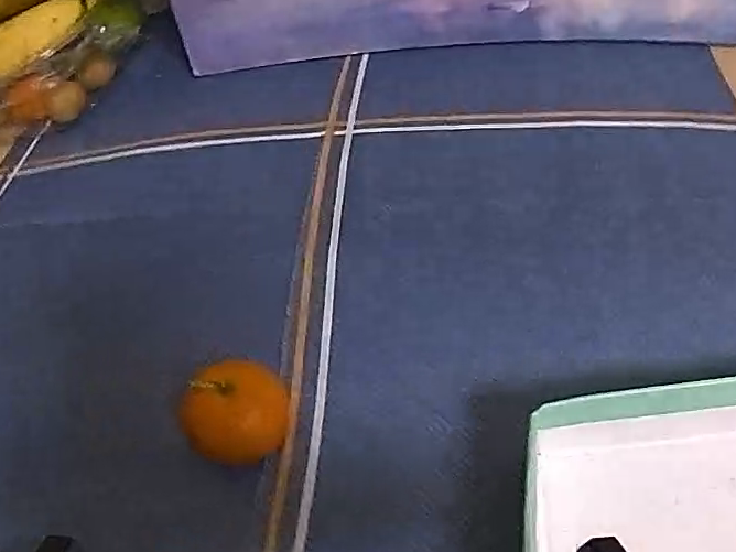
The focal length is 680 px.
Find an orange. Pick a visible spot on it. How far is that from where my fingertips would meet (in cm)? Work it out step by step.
Where the fingertips would meet: pixel (331, 548), depth ≈ 12.9 cm
Orange: pixel (234, 403), depth ≈ 21.4 cm
Forward = object depth − fingertip depth = 21.4 − 12.9 = 8.5 cm
Right of the fingertips ≈ -3.0 cm
Down from the fingertips ≈ -2.3 cm
Distance = √(forward² + right² + down²) = √(8.5² + (-3.0)² + (-2.3)²) = 9.3 cm
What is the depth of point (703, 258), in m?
0.223
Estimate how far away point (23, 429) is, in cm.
25.6
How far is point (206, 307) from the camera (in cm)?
26.6
